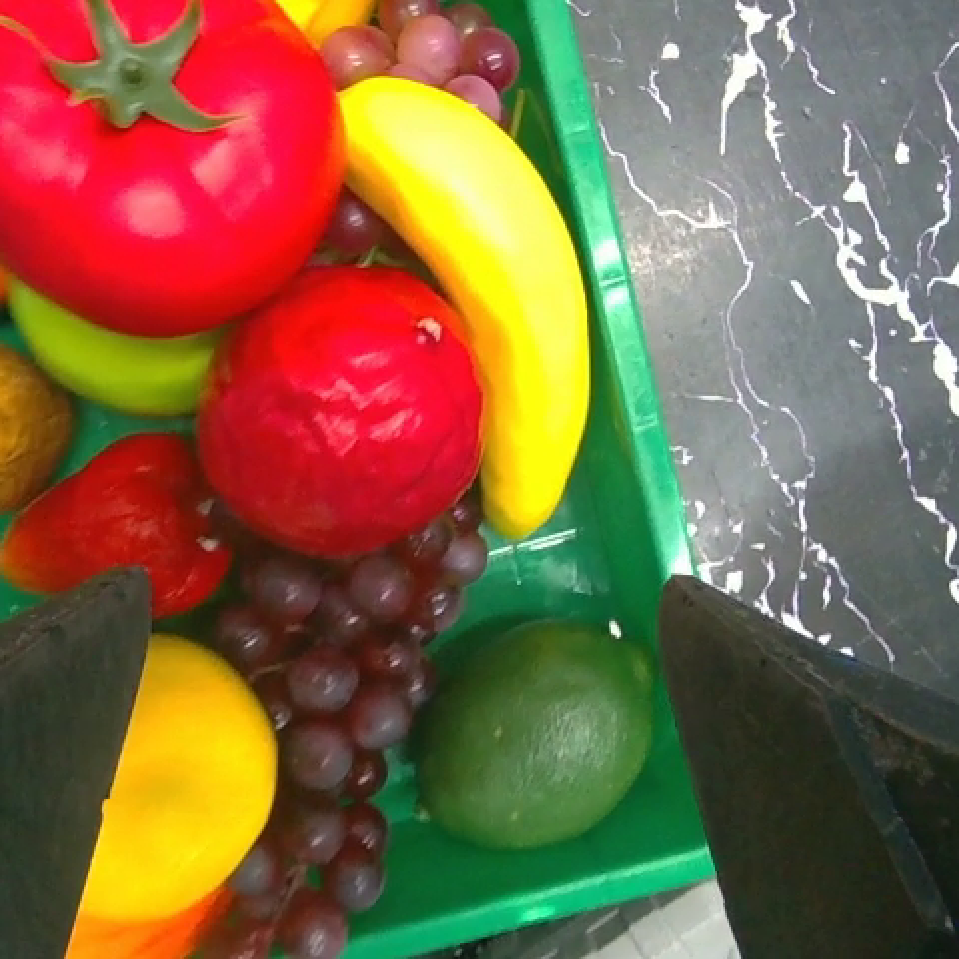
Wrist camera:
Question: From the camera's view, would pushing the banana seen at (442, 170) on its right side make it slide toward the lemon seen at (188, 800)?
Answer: yes

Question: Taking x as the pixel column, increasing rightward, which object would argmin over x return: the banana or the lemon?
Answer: the lemon

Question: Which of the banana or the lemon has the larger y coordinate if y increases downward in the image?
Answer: the lemon

